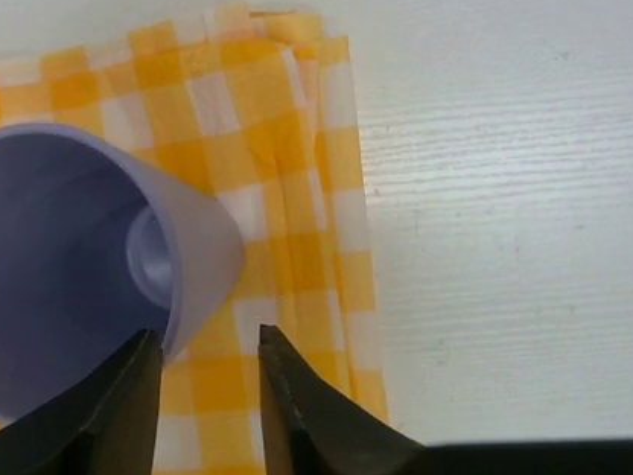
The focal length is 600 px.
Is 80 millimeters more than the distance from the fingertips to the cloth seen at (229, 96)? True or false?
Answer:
False.
